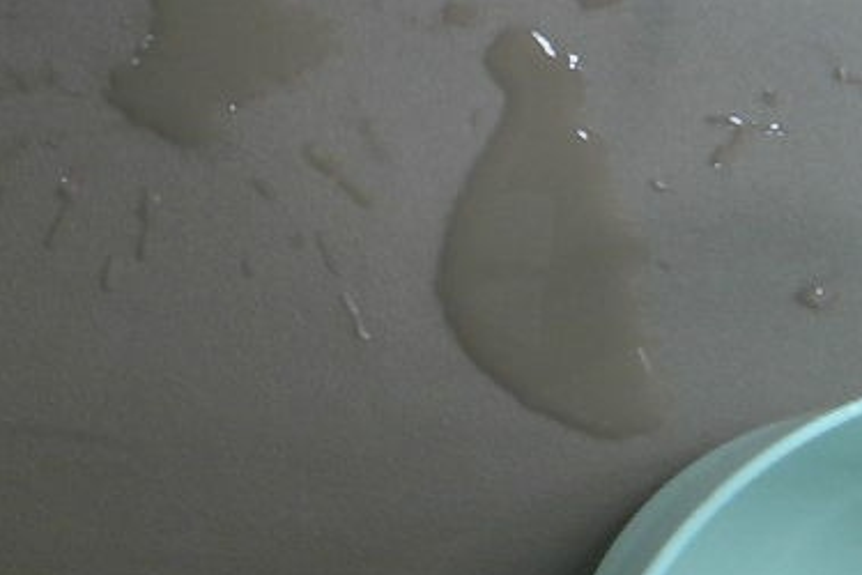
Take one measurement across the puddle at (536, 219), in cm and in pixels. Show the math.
Physical size ≈ 6.5 cm
Edge pixels: (518, 28), (555, 417)
Apparent size = sqrt((555 - 518)^2 + (417 - 28)^2) = 391 px
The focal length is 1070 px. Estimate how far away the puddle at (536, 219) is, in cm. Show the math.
Depth = focal length * physical size / apparent size = 1070 * 6.5 / 391 = 17.8 cm
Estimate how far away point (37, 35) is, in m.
0.167
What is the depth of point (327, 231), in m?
0.172
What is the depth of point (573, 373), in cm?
17.6
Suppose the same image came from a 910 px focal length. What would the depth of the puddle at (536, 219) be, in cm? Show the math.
Depth = focal length * physical size / apparent size = 910 * 6.5 / 391 = 15.1 cm
